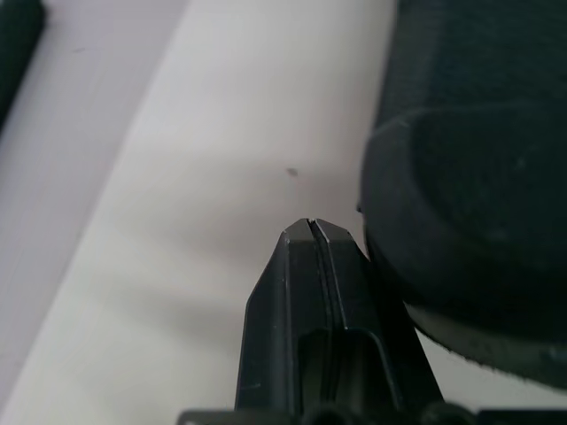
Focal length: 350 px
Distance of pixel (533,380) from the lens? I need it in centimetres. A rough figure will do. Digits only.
7
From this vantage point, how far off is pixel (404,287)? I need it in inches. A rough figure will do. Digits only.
3
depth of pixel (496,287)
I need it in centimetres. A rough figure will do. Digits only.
7
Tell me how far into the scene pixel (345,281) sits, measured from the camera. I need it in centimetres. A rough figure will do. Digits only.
7
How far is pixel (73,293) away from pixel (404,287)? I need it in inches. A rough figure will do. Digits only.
5
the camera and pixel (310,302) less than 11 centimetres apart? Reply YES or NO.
YES
